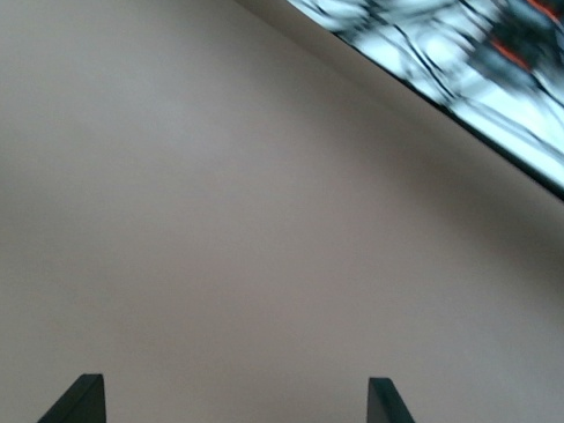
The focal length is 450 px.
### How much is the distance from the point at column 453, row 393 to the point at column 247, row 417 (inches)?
10.6 in.

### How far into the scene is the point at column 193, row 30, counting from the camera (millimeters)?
611 mm.

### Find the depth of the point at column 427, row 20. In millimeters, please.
569 mm.

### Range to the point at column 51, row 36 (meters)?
0.607 m.

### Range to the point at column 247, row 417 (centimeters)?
57.0 cm.

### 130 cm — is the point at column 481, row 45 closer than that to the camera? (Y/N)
Y.

